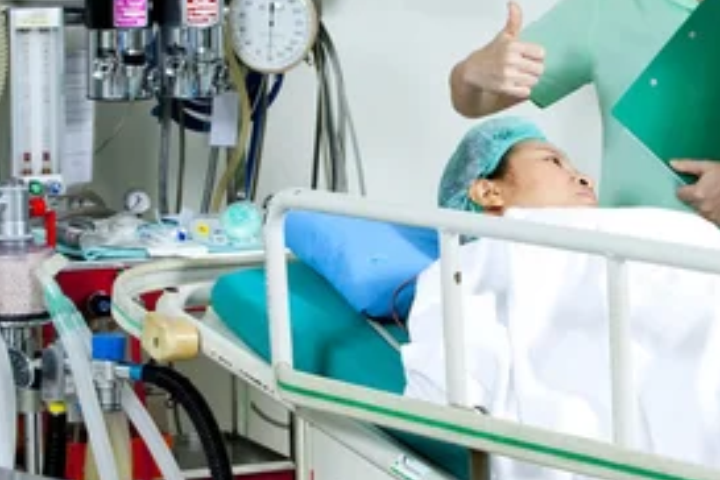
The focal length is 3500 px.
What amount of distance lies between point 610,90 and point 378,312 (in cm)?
123

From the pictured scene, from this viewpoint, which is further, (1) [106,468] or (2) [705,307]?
(1) [106,468]

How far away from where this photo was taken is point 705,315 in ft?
14.2

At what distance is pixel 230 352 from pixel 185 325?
0.07 metres

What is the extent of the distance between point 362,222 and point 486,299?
1.29ft

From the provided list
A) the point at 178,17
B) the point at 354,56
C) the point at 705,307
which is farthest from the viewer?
the point at 354,56

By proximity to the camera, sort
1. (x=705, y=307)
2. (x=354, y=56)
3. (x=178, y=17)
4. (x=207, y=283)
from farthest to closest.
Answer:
(x=354, y=56)
(x=178, y=17)
(x=207, y=283)
(x=705, y=307)

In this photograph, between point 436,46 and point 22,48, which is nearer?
point 22,48

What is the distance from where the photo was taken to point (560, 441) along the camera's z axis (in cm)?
391

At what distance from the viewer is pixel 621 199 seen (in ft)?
18.7

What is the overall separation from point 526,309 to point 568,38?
1.44 meters

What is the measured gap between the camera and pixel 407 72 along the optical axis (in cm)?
739

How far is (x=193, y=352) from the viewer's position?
177 inches

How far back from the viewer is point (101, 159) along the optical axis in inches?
276

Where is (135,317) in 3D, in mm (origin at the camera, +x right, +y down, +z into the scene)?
(-299, 104, 4689)

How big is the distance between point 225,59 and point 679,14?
1064 millimetres

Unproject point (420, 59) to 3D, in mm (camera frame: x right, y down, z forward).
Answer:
(128, -382, 7399)

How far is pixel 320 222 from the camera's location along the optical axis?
4.84 meters

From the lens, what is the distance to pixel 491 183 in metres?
5.09

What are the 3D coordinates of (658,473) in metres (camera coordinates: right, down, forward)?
(0.32, 0.25, 3.76)

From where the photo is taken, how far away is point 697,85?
5.44m

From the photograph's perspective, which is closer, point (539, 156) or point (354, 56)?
point (539, 156)

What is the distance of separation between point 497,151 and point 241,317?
1.97ft
